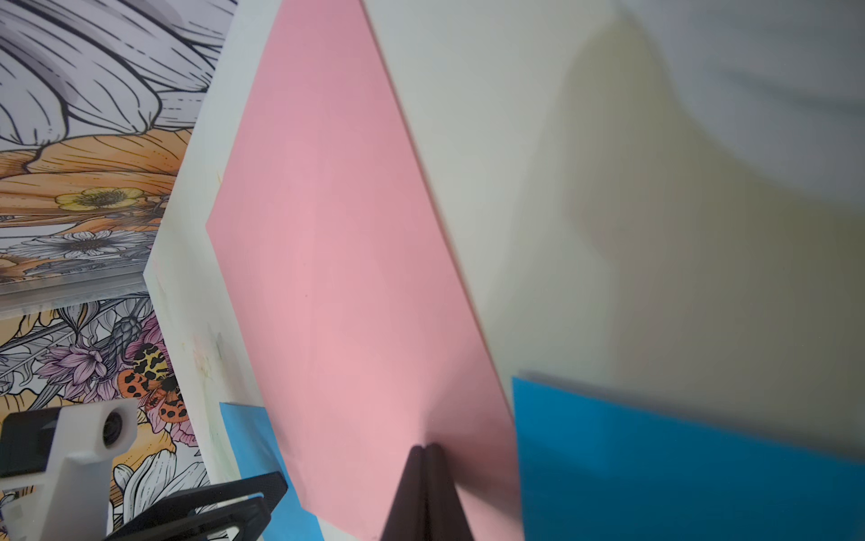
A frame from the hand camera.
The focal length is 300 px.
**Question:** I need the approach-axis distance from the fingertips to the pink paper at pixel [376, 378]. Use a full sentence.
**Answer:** The gripper's remaining advance to be level with the pink paper at pixel [376, 378] is 25 mm.

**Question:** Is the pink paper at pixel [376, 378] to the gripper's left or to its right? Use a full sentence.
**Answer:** In the photo, the pink paper at pixel [376, 378] is found to the left of the gripper.

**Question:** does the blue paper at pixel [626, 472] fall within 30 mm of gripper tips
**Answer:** No

